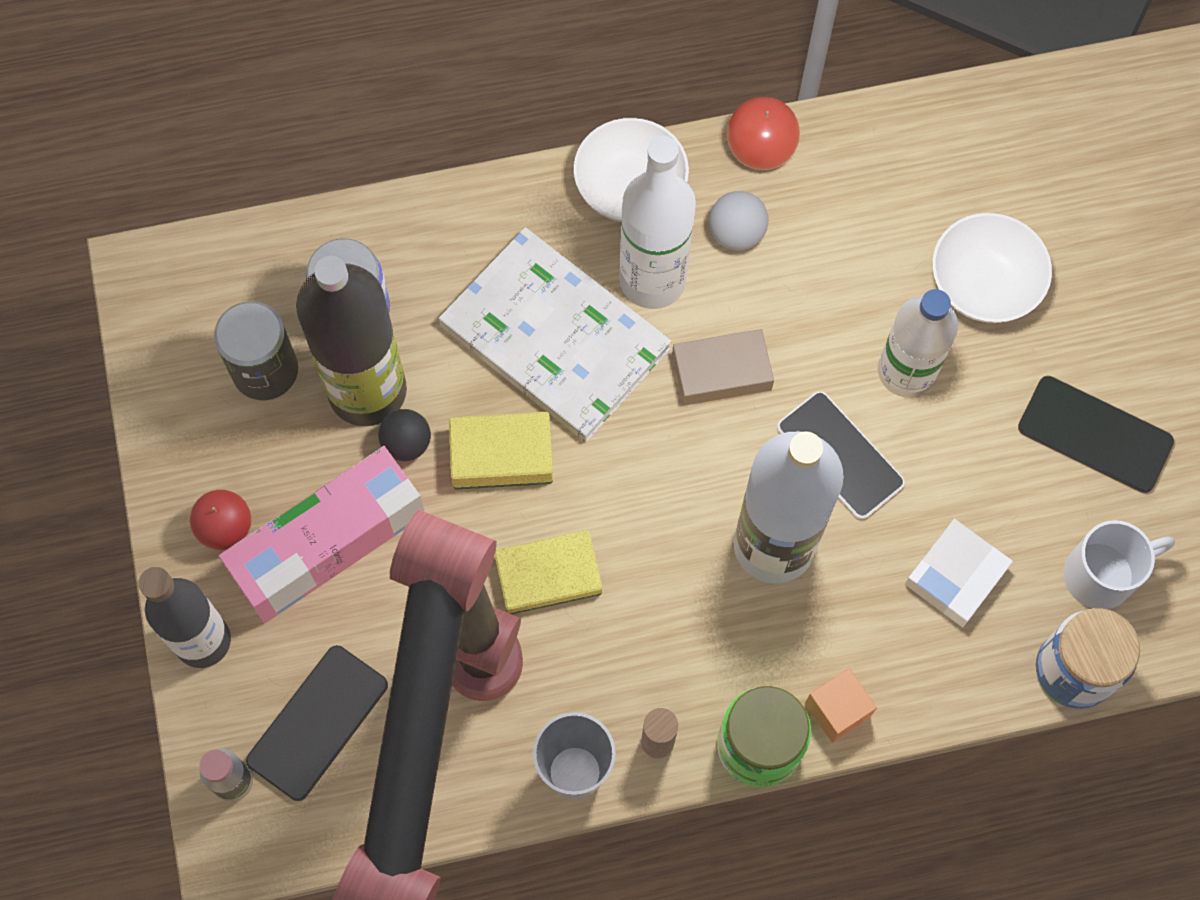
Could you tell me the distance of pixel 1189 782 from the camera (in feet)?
8.67

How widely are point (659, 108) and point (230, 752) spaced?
1496mm

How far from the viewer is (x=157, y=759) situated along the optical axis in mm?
2646

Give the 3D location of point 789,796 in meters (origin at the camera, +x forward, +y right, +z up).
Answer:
(2.634, 0.267, -0.489)

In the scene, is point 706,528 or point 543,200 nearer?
point 706,528

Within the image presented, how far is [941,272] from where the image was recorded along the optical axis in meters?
2.09

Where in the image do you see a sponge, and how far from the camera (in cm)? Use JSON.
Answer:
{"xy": [500, 450], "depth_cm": 199.8}

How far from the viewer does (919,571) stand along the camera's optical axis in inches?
77.45

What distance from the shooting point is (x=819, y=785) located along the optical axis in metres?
2.64

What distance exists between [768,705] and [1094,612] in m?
0.34

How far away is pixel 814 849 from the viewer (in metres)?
2.61

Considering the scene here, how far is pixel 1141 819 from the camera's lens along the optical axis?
2626 millimetres

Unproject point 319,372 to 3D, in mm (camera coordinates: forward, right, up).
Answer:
(1948, -293, 81)

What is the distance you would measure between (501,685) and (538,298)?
440 mm

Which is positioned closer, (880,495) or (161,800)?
(880,495)

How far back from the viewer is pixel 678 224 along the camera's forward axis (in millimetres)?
1917

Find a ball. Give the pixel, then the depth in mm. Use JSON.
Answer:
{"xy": [738, 220], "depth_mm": 2063}

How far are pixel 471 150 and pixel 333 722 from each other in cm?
128.9

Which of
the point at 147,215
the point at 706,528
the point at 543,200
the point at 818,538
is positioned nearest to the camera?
the point at 818,538
